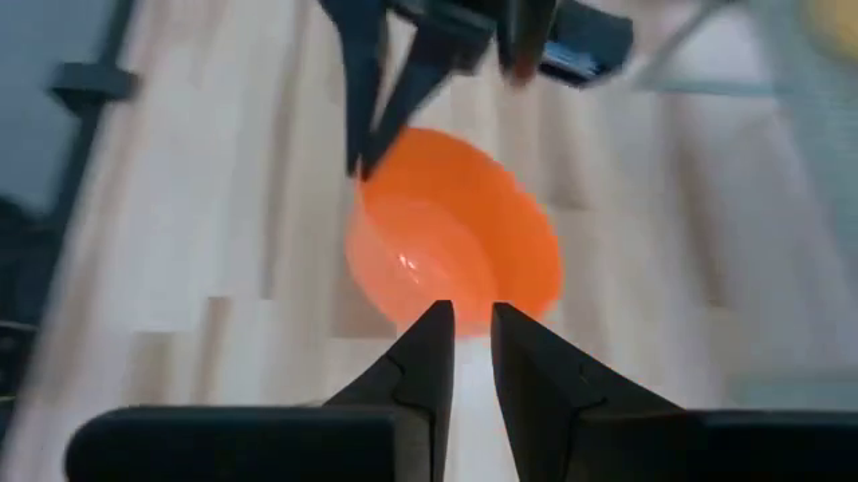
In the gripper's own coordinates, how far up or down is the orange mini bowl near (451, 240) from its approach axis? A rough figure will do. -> down: 0.02m
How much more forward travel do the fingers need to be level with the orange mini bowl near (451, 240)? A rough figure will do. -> 0.12m
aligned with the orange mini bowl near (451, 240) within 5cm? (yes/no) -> yes
